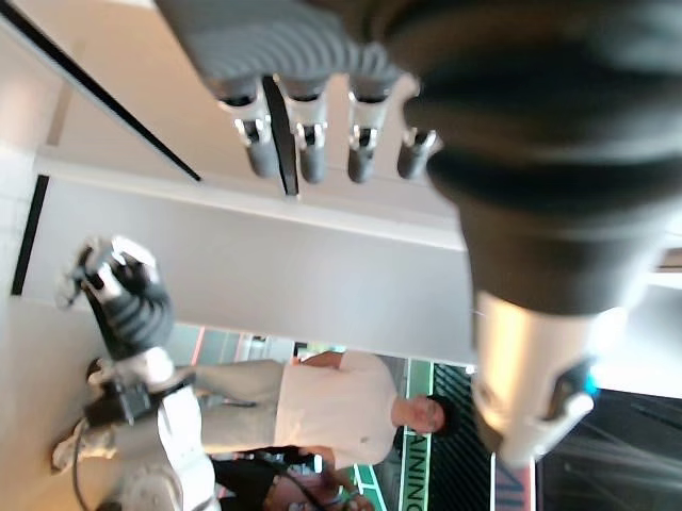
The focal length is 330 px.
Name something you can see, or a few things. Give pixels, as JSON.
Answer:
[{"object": "person", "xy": [321, 409]}]

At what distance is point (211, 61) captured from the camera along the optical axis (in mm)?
79

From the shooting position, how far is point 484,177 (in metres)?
0.062

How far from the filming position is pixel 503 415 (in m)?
0.107

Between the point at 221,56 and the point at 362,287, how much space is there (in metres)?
0.898

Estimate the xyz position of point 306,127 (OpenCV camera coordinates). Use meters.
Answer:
(-0.019, -0.068, 0.156)

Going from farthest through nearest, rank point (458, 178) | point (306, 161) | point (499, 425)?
1. point (306, 161)
2. point (499, 425)
3. point (458, 178)

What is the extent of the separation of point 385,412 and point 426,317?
0.578 metres

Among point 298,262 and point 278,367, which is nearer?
point 298,262

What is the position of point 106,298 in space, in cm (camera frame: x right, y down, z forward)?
(-18.4, 2.0, 25.8)

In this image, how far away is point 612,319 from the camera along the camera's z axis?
73 millimetres

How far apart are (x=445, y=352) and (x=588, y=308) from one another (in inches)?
37.91

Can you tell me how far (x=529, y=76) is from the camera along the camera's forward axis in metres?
0.049

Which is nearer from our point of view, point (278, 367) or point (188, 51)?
point (188, 51)

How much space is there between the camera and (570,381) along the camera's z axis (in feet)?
0.286

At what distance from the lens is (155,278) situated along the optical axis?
0.307m

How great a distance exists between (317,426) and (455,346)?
2.256 feet

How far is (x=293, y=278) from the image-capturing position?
94.8 centimetres
